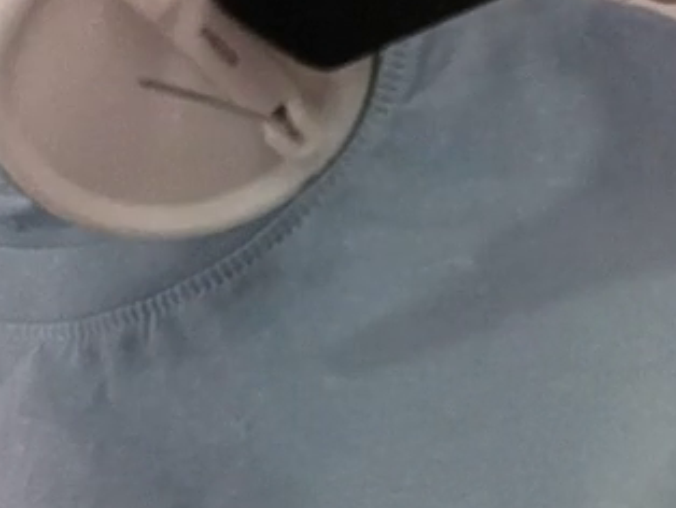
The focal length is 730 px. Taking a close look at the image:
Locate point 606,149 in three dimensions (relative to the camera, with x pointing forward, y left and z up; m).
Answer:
(0.134, -0.051, 0.021)

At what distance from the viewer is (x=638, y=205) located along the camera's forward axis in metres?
0.125

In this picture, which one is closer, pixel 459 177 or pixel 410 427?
pixel 410 427

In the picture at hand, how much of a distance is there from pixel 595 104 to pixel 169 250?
9.3 centimetres

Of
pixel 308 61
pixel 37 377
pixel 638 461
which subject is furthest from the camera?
pixel 37 377

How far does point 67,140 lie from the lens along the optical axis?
0.232 feet

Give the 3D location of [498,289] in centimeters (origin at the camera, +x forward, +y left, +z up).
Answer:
(12.5, -2.8, -0.6)

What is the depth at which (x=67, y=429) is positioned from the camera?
0.140 m

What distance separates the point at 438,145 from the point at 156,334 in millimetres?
68

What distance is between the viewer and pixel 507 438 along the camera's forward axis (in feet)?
0.362

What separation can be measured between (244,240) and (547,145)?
6.3 cm

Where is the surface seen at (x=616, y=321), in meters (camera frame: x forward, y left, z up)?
(0.115, -0.046, -0.011)

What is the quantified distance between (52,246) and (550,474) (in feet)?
0.399

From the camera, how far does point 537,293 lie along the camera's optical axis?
0.122 m

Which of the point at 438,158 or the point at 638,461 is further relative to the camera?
the point at 438,158

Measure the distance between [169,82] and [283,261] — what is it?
0.076 meters

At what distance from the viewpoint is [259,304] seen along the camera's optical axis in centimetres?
13.9

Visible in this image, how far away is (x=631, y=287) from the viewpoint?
11.7 centimetres

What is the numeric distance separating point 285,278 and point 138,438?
0.135 ft

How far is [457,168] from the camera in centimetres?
14.1

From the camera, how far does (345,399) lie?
0.405ft

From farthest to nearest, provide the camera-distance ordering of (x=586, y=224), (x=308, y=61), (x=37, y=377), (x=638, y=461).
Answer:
1. (x=37, y=377)
2. (x=586, y=224)
3. (x=638, y=461)
4. (x=308, y=61)

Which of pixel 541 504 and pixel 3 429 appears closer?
pixel 541 504
